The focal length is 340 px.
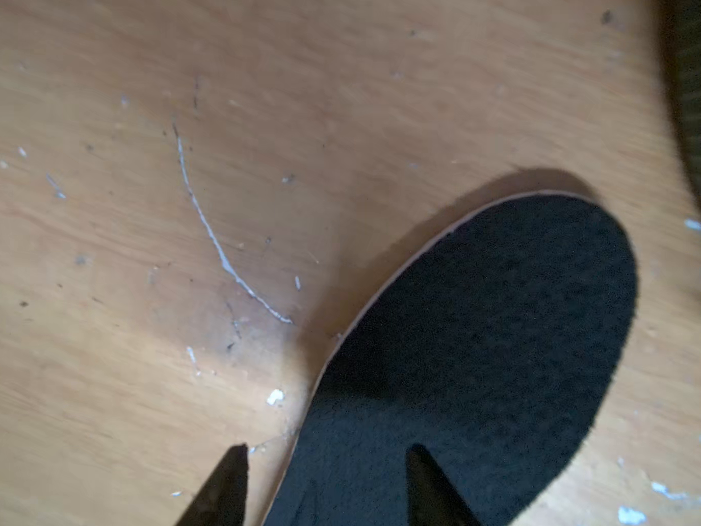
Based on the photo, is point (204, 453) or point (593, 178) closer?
point (593, 178)

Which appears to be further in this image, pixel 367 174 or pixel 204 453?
pixel 204 453

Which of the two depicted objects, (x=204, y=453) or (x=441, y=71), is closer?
(x=441, y=71)

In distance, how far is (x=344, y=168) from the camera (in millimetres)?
102

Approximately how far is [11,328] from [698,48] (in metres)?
0.223

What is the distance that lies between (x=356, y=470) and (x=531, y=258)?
86 mm

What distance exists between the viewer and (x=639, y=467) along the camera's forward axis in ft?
0.402

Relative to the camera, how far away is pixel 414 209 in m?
0.104

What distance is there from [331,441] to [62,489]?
0.122m

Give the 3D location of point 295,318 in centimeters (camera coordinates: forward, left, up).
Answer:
(11.3, 1.9, -1.7)

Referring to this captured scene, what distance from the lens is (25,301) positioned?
0.114 m

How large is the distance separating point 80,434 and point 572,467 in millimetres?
183

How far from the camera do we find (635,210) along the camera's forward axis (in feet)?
0.341

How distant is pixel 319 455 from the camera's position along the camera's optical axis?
0.391ft

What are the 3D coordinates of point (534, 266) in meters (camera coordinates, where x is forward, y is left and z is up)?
(0.103, -0.051, -0.001)

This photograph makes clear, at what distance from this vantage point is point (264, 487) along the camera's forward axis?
0.130 metres

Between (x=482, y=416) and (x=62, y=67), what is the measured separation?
16.4cm

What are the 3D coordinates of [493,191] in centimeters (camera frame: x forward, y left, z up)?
(10.3, -4.0, 1.9)

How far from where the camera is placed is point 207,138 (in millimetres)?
100

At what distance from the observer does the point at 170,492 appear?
0.132 m

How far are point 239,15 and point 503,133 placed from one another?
0.079m
